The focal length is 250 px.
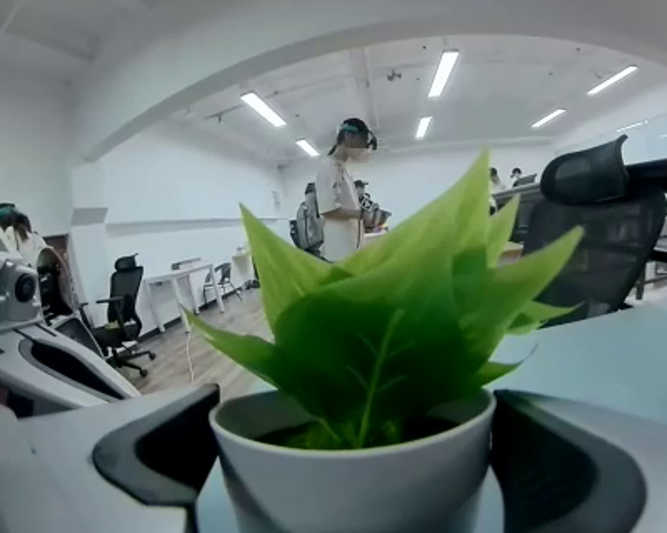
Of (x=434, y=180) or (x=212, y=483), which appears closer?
(x=212, y=483)

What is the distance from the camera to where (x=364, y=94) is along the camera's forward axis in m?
4.07

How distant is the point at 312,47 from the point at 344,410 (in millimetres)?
1921

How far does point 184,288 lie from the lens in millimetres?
3500

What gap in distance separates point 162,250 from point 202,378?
2.24m

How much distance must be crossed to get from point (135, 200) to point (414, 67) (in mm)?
4488

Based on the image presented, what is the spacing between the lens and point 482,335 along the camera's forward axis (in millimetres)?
72

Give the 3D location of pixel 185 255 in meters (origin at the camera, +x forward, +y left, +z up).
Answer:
(3.630, 2.286, 0.174)

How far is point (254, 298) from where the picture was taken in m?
4.16

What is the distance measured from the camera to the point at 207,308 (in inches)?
152.57

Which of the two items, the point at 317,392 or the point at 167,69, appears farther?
the point at 167,69

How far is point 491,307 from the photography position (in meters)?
0.07

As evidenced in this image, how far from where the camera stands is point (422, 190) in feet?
18.13

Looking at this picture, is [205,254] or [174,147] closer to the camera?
[174,147]

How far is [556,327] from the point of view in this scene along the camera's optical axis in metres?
0.27

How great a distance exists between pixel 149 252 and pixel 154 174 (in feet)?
3.55

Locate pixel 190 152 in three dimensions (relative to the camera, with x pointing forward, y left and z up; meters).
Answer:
(3.631, 2.323, 1.845)

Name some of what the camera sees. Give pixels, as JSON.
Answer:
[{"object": "pot", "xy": [354, 517]}]
